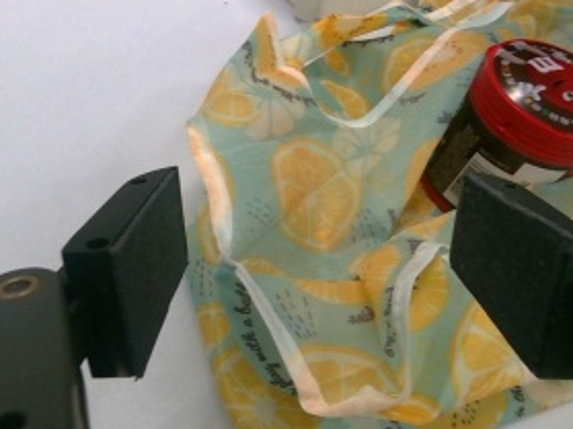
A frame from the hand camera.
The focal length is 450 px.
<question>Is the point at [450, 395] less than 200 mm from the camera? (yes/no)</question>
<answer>Yes.</answer>
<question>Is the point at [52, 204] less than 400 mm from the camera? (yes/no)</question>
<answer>Yes.</answer>
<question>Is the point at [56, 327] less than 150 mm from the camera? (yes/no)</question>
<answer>Yes.</answer>
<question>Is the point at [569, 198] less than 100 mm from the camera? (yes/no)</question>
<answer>No.</answer>
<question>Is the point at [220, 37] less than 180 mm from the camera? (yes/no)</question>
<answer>No.</answer>
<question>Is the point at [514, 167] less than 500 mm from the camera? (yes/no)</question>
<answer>Yes.</answer>
